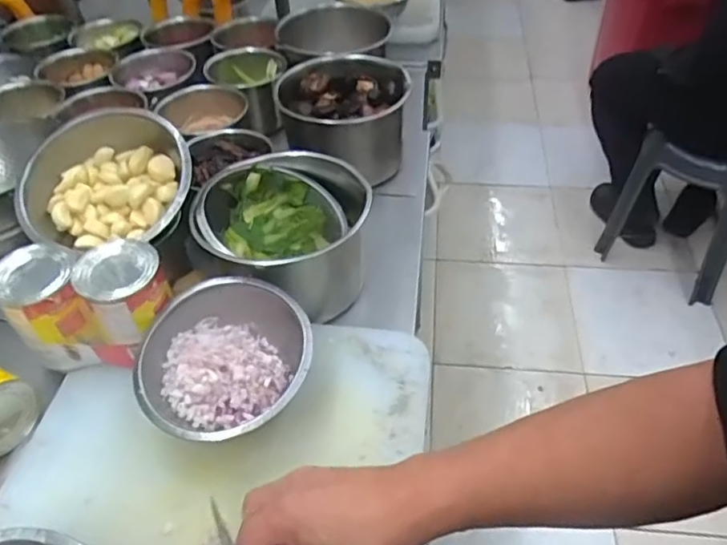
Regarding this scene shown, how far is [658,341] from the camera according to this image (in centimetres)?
167.1

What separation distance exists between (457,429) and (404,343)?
3.231 ft

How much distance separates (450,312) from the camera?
170.2 cm

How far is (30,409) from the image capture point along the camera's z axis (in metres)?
0.537

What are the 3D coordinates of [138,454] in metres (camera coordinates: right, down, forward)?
(-0.192, 0.155, 0.499)

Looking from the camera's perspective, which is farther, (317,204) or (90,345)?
(317,204)

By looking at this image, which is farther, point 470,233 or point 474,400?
point 470,233

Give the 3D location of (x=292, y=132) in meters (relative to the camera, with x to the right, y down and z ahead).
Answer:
(-0.091, -0.179, 0.749)

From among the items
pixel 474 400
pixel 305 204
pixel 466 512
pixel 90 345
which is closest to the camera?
pixel 466 512

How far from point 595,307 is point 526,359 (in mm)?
312

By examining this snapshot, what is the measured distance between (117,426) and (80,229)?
8.17 inches

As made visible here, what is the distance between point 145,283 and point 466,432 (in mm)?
1142

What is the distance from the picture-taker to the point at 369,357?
55.0 centimetres

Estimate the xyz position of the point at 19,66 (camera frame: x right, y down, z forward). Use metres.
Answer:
(-0.548, -0.327, 0.932)

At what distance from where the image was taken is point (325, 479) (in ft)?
1.251

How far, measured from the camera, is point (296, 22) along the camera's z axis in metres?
0.973

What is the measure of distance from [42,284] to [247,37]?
1.906 ft

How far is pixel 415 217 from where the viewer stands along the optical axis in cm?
75.9

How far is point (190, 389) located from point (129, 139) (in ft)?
0.979

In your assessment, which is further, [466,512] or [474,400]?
[474,400]

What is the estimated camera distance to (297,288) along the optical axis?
0.577m

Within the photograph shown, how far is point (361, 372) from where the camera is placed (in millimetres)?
539

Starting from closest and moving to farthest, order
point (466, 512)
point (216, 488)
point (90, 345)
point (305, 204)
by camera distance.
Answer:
1. point (466, 512)
2. point (216, 488)
3. point (90, 345)
4. point (305, 204)
